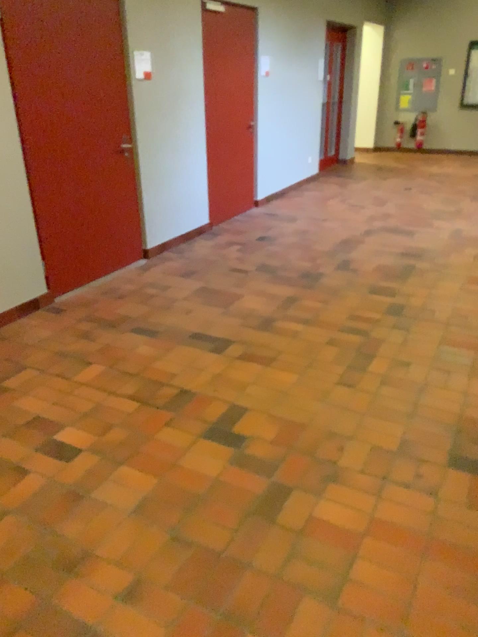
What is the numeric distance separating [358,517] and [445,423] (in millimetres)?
792

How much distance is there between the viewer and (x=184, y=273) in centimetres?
445

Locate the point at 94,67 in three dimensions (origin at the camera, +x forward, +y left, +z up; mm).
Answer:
(3889, 1072, 1828)

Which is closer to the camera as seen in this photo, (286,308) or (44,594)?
(44,594)

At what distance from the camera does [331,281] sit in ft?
13.8

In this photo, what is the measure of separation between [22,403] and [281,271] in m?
2.45

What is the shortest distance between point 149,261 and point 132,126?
1.17 m

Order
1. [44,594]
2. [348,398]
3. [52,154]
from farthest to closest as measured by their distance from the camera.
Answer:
1. [52,154]
2. [348,398]
3. [44,594]

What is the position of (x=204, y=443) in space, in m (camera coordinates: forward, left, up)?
(2.37, 0.15, -0.60)

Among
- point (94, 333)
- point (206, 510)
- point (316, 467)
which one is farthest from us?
point (94, 333)

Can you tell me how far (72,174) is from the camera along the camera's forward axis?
12.7 ft

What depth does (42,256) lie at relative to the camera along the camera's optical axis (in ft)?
12.1

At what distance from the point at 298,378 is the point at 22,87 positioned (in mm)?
2514

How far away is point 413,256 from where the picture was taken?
4730 mm

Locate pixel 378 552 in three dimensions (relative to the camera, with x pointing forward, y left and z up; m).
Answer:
(1.80, -0.49, -0.83)

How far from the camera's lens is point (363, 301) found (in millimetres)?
3820

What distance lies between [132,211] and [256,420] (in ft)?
8.93

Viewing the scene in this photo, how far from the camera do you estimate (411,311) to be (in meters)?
3.65

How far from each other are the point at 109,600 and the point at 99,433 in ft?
2.94

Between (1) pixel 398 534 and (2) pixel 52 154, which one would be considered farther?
(2) pixel 52 154

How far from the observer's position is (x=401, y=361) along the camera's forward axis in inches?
119

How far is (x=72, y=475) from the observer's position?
218cm

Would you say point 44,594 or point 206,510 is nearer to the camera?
point 44,594
